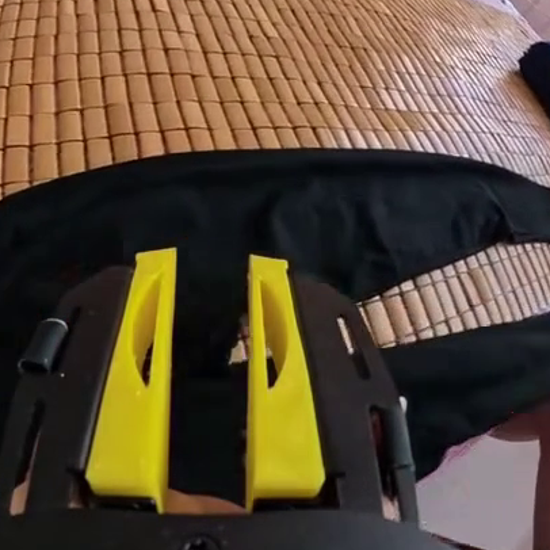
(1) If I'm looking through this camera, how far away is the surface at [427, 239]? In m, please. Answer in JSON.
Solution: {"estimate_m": 0.456}
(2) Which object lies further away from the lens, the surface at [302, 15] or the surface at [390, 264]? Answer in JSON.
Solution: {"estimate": "surface at [302, 15]"}
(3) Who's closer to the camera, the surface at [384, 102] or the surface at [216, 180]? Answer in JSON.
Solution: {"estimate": "surface at [216, 180]"}
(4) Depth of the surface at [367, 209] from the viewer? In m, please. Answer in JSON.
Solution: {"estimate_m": 0.429}
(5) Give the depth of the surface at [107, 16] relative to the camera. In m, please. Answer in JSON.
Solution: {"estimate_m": 0.406}
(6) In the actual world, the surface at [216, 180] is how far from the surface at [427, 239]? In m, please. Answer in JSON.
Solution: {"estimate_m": 0.268}
